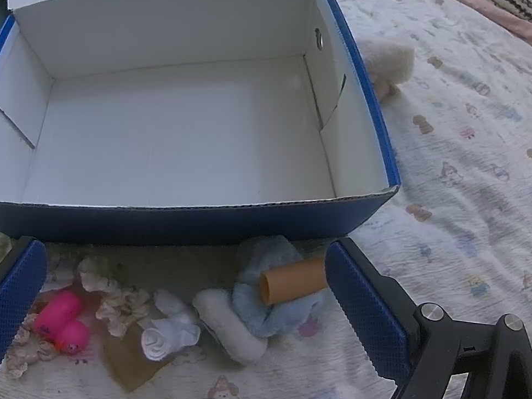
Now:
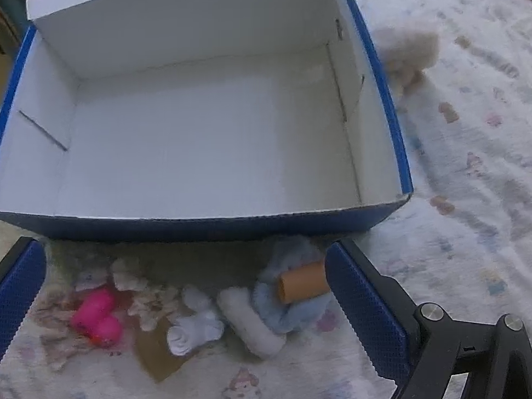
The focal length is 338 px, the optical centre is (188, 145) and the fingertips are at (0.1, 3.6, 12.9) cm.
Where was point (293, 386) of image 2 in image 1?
[277, 393]
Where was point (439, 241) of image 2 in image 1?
[418, 245]
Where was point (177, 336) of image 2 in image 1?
[153, 340]
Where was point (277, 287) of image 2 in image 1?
[260, 287]
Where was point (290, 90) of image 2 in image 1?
[267, 95]
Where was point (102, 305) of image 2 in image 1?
[68, 308]
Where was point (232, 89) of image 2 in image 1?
[208, 92]
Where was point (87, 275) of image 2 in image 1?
[52, 277]
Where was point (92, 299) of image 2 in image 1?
[57, 301]
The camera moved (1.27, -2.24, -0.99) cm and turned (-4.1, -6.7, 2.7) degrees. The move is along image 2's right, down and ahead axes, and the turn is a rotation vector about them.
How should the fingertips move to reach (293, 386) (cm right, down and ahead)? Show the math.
In image 1: (277, 393)
Lens distortion: too large to triangulate
Estimated depth ≈ 19.7 cm
Right of the camera ≈ 7.9 cm
Down from the camera ≈ 18.0 cm
From the fingertips = (right, down, depth) - fingertips = (7.9, 18.0, 19.7) - (0.1, 3.6, 12.9) = (7.8, 14.4, 6.8) cm
Would closing now pinch that exact spot? no
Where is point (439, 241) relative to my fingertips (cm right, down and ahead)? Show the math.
In image 1: (418, 245)
Lens distortion: too large to triangulate
Estimated depth ≈ 23.0 cm
Right of the camera ≈ 22.3 cm
Down from the camera ≈ 8.5 cm
From the fingertips = (right, down, depth) - fingertips = (22.3, 8.5, 23.0) - (0.1, 3.6, 12.9) = (22.2, 4.9, 10.1) cm
Would closing now pinch that exact spot? no
